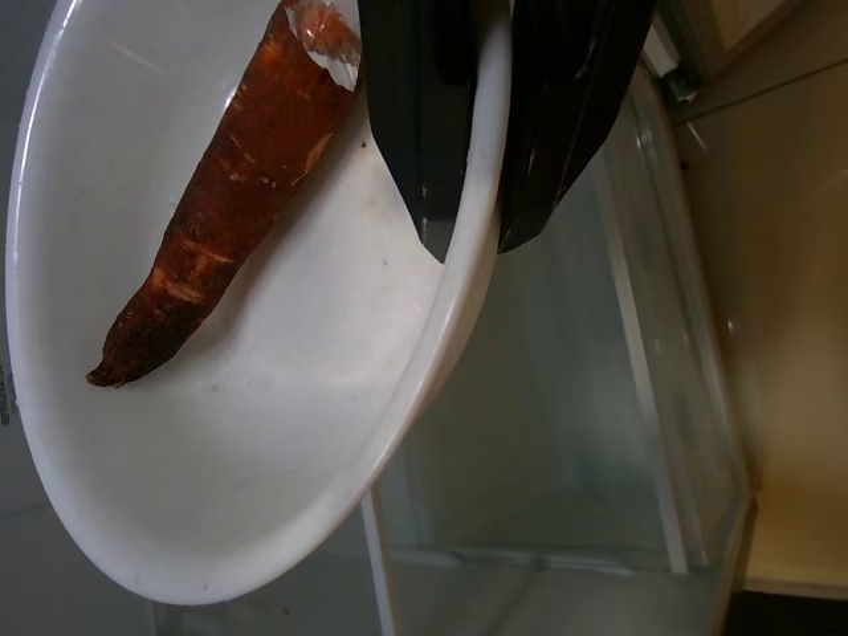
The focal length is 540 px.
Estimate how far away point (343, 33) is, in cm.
9.9
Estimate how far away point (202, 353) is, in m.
0.154
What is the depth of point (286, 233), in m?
0.142
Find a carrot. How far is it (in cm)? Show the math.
Location: (225, 199)
Edge pixels: (190, 182), (272, 225)
Apparent size = sqrt((272 - 190)^2 + (225 - 182)^2) = 93 px
True size ≈ 2.1 cm
Depth = focal length * true size / apparent size = 540 * 2.1 / 93 = 12.2 cm
